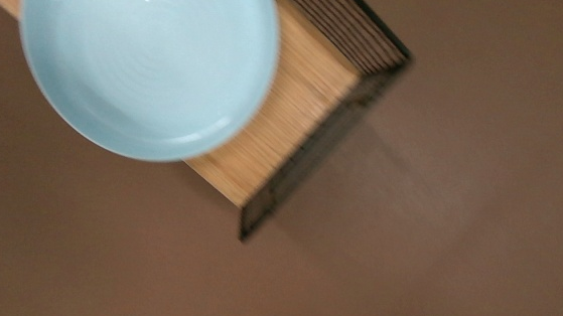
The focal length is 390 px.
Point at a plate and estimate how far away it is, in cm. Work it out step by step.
Position in the image: (151, 52)
Edge pixels: (27, 60), (276, 60)
Span in pixels = 276 - 27 = 249 px
Actual span ≈ 18.8 cm
Depth = focal length × actual span / span in pixels = 390 × 18.8 / 249 = 29.4 cm
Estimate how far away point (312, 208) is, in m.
0.507
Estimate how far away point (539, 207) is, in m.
0.526
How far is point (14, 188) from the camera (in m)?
0.477
